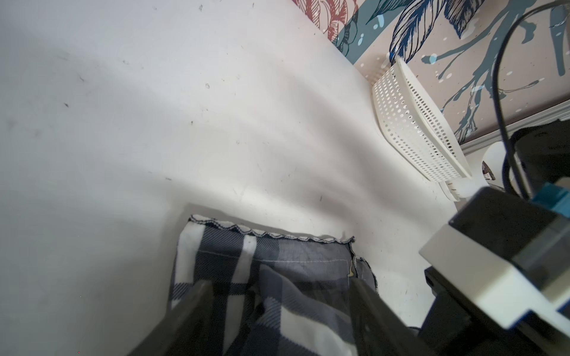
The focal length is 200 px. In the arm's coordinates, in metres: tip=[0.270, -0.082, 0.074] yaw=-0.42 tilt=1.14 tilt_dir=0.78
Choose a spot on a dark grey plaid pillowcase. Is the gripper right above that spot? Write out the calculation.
Dark grey plaid pillowcase: pixel (222, 249)
Going straight down, the gripper lands at: (231, 291)
Error right in the image ≈ -0.010 m
Error up in the image ≈ 0.024 m
Image right, in the arm's axes = (cos(yaw), sin(yaw)) = (cos(-0.42), sin(-0.42)) = (0.913, -0.408)
Image up, in the arm's axes = (-sin(yaw), cos(yaw)) = (0.408, 0.913)
Move = error right * image right + error up * image up = -0.010 * (0.913, -0.408) + 0.024 * (0.408, 0.913) = (0.001, 0.026) m
Target = tip + move = (0.270, -0.082) + (0.001, 0.026) = (0.271, -0.056) m
Length of the move = sqrt(0.001^2 + 0.026^2) = 0.026 m
Lined up (within 0.02 m)? 0.026 >= 0.02, so no
